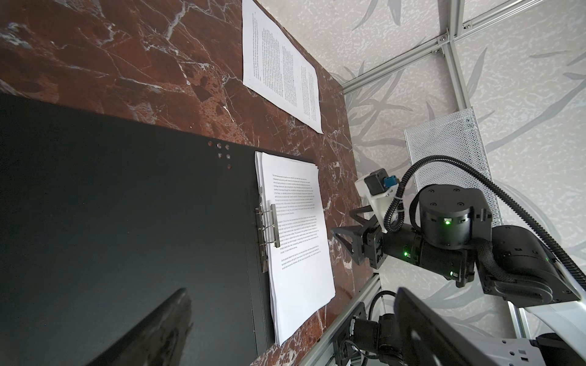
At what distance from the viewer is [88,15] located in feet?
0.696

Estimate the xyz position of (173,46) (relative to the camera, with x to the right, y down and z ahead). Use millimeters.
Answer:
(-164, -174, 282)

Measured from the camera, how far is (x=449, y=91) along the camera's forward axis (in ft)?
2.278

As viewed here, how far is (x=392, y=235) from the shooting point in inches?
13.09

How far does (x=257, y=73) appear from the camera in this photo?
0.418 metres

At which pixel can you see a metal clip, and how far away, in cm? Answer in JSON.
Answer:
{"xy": [272, 225], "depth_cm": 34.4}

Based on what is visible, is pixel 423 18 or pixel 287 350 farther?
pixel 423 18

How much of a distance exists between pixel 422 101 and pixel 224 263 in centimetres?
81.5

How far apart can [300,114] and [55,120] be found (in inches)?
17.17

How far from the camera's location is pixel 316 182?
0.525 m

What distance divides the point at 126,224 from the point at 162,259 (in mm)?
50

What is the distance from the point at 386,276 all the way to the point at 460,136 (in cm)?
51.8

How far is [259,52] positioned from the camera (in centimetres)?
43.8

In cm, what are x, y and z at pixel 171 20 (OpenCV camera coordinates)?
(-16.9, -21.1, 28.6)

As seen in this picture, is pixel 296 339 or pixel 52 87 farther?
pixel 296 339

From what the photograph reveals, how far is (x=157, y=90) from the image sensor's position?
25.5cm

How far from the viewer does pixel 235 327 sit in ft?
0.919
